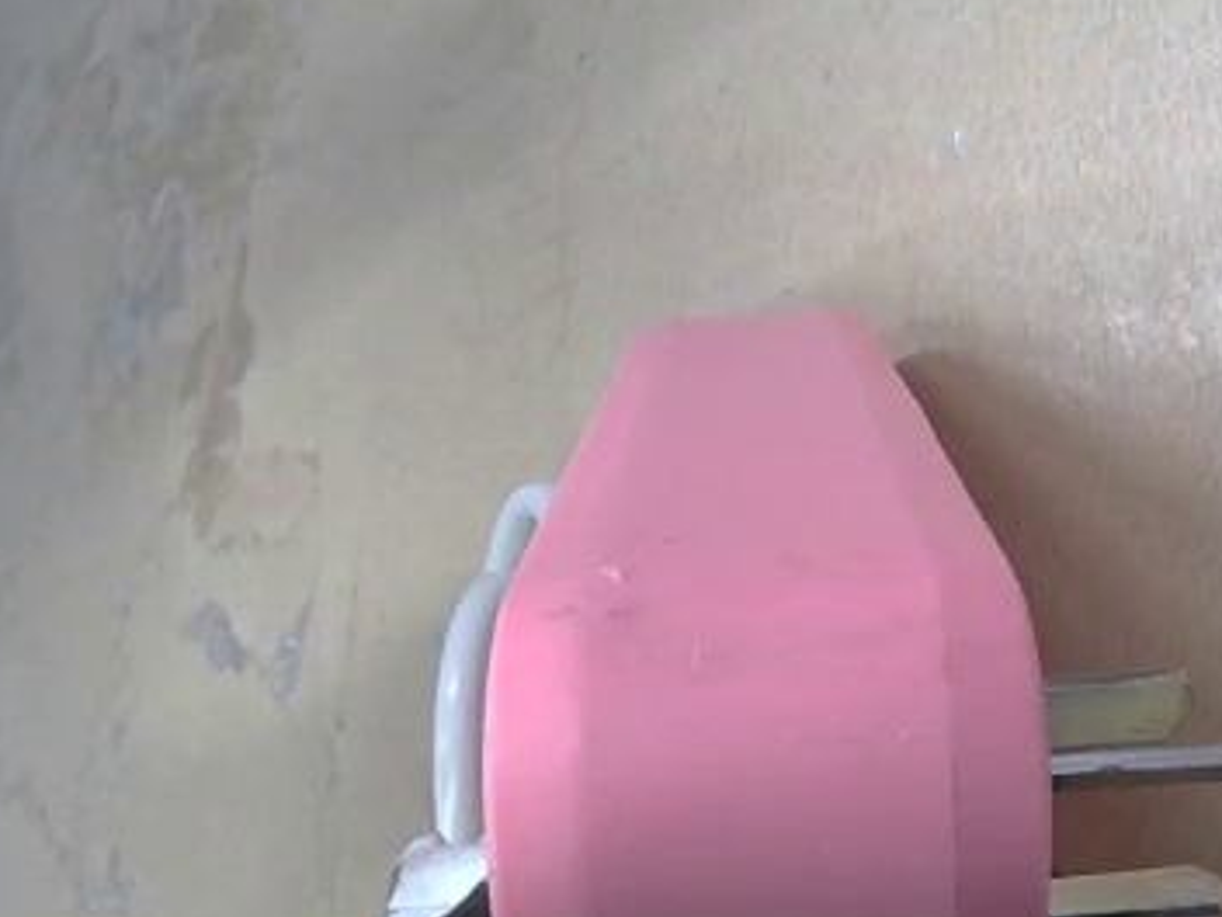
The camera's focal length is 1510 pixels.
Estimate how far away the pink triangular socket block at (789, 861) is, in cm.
8.2
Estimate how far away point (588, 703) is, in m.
0.081
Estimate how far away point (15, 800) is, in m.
0.478
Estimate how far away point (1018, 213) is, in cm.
19.1
